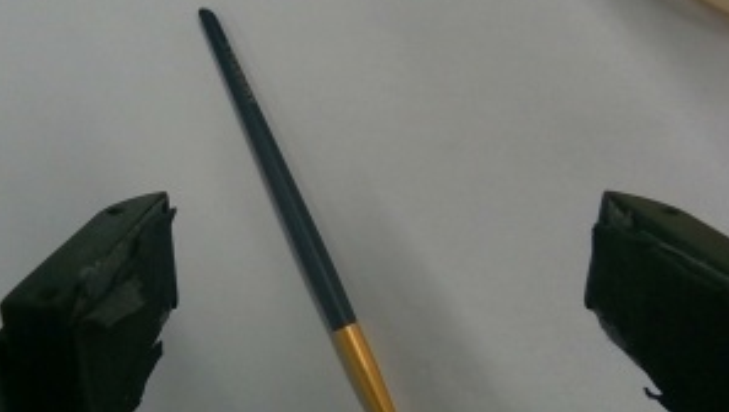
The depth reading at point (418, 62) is 17.6 centimetres.
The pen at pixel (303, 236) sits 15.7 centimetres from the camera.
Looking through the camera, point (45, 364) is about 6.3 centimetres away.
